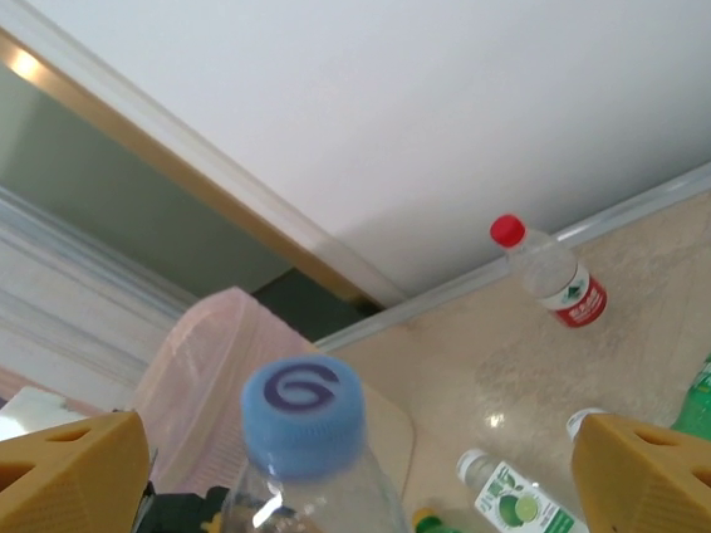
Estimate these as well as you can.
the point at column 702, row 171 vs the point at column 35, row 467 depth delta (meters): 0.49
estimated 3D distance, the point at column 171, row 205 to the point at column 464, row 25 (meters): 2.16
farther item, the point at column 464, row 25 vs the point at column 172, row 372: point at column 172, row 372
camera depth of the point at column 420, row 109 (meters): 0.64
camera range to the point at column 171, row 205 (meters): 2.45
